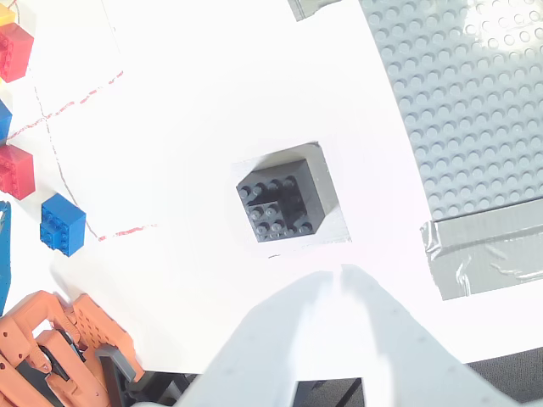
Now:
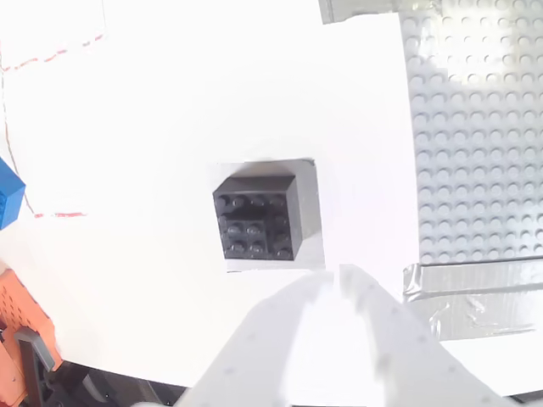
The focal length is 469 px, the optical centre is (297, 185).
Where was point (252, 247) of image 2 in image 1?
[273, 226]
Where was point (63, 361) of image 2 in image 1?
[145, 372]
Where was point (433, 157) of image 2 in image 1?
[419, 118]
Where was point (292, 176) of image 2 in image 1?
[302, 160]
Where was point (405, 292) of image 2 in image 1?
[427, 251]
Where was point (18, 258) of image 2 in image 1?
[89, 281]
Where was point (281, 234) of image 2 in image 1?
[298, 212]
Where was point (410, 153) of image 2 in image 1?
[398, 118]
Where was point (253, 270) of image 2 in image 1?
[290, 250]
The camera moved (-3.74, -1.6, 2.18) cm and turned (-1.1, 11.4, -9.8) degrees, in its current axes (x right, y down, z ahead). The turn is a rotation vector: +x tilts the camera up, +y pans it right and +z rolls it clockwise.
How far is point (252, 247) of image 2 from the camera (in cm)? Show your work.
In image 1: (273, 226)
Lens distortion: small
With the camera's turn undone = (273, 226) rotated by (1.1, -11.4, 9.8) degrees = (172, 205)
Shift in x = 172 - 252 = -80 px
Pixels from centre = 172 - 297 = -125 px
Depth = (focal length * move right - pixels from centre * move ahead) / shift = (469 * (-3.74) - (-125) * 2.18) / (-80) = (-1754.06 - (-272.5)) / (-80) = -1481.56 / (-80) = 18.5 cm
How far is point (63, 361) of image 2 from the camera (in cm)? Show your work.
In image 1: (145, 372)
Lens distortion: too large to triangulate
Depth ≈ 29.7 cm
